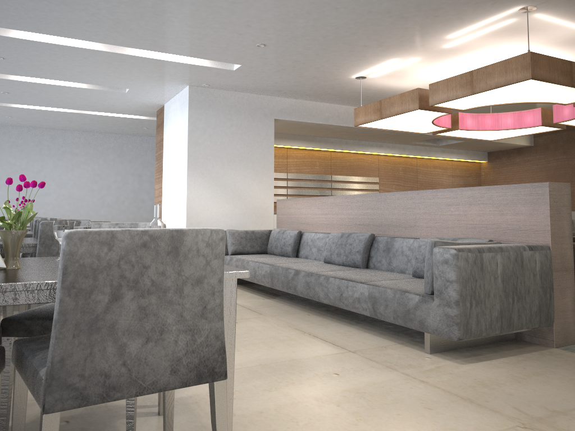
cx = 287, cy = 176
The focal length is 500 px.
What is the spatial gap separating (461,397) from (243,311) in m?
2.28

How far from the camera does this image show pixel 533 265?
2934 millimetres

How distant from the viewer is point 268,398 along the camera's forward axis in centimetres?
216

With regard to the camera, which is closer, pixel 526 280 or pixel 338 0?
pixel 526 280

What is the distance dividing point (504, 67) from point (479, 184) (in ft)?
23.1

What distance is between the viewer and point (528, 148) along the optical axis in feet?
32.1

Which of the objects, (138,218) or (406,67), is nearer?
(406,67)

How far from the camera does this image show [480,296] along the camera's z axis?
2716 mm

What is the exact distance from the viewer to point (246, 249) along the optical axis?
577 centimetres

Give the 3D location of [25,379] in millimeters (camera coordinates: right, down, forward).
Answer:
(-631, 490, 1196)

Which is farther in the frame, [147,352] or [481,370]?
[481,370]

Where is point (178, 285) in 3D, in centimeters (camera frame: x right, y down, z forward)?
(-26, 26, 117)

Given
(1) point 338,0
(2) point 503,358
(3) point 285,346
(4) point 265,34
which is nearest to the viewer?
(2) point 503,358

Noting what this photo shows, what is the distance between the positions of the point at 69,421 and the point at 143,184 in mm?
9004

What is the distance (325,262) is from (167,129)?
380 centimetres

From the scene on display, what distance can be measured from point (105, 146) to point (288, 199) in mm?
5707

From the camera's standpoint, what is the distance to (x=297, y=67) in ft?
18.7

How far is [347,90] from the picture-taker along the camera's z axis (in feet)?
22.2

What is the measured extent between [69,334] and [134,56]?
475cm

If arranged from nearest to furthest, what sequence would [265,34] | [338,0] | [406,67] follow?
[338,0] < [265,34] < [406,67]

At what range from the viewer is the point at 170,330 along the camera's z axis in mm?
1167

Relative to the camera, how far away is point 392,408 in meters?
2.05

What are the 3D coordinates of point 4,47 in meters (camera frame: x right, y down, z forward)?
(-2.89, -1.32, 5.06)
